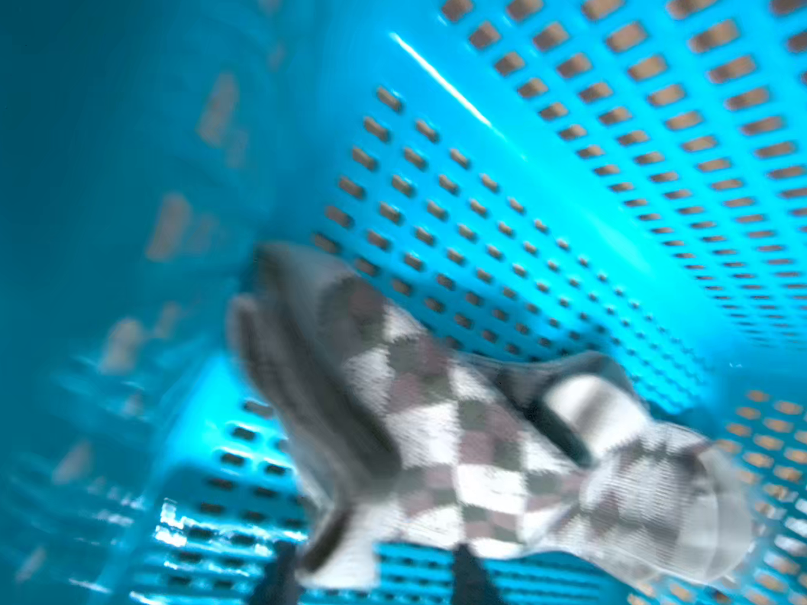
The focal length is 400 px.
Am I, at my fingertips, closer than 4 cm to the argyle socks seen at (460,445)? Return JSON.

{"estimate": false}

